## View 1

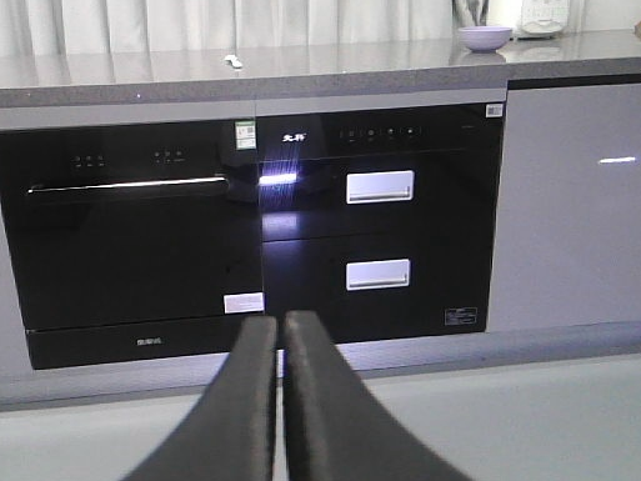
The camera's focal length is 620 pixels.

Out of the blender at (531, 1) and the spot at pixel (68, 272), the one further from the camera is the blender at (531, 1).
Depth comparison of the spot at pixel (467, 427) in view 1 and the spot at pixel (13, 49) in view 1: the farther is the spot at pixel (13, 49) in view 1.
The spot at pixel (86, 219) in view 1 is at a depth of 1.42 m.
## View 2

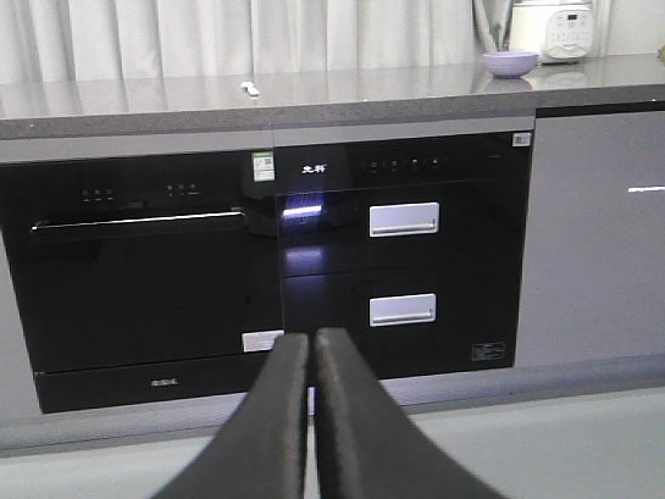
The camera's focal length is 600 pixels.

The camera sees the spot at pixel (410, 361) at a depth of 1.57 m.
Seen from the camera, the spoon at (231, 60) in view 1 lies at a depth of 1.57 m.
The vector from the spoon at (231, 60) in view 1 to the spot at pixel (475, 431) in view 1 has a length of 1.08 m.
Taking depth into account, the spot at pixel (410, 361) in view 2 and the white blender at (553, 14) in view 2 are 1.02 m apart.
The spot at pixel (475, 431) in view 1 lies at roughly 1.54 m from the camera.
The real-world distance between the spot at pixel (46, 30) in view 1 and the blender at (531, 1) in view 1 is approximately 1.44 m.
